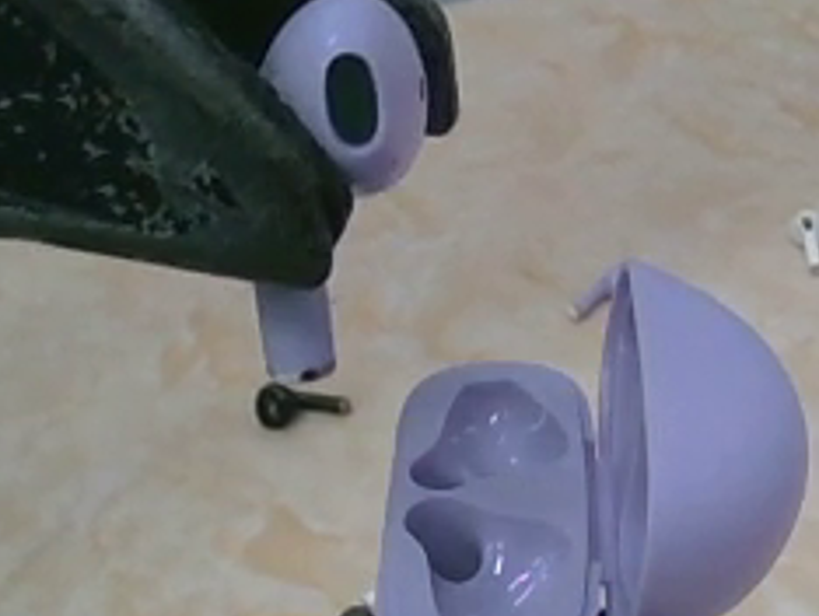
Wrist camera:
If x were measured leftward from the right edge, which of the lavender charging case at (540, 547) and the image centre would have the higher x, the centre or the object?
the centre
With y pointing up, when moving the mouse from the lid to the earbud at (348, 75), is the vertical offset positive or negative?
positive
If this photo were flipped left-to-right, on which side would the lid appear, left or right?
left
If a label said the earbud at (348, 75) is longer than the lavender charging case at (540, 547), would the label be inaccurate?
yes
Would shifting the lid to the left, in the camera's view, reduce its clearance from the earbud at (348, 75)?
yes
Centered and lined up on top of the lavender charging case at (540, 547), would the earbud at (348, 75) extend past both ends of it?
no
